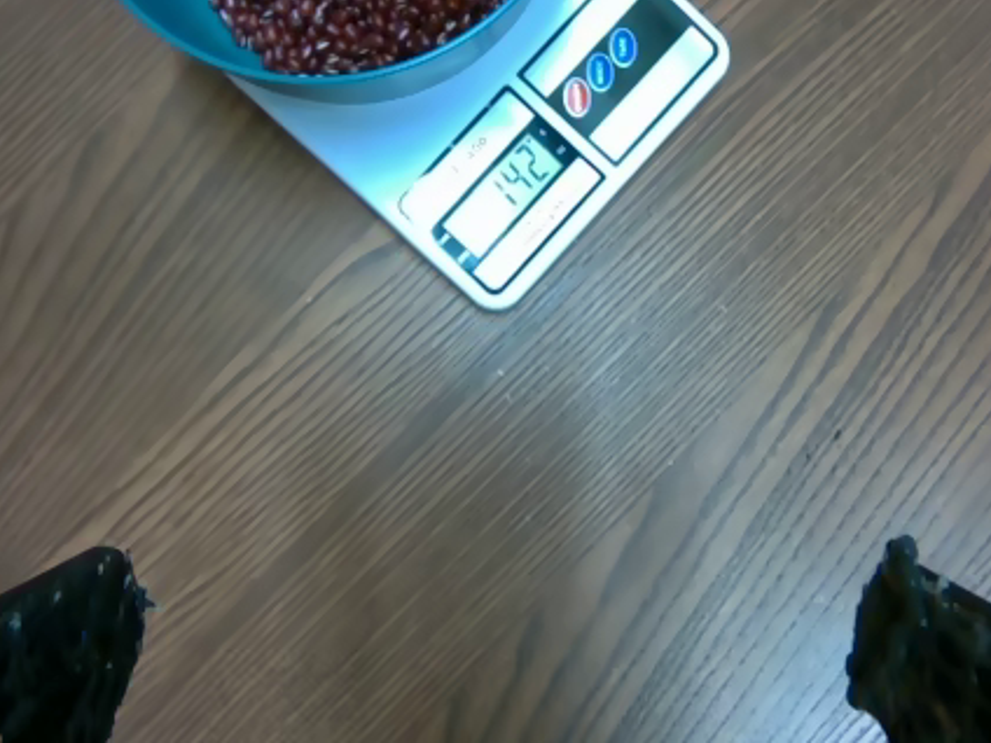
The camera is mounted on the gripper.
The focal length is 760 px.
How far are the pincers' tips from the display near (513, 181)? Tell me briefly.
9.3in, roughly.

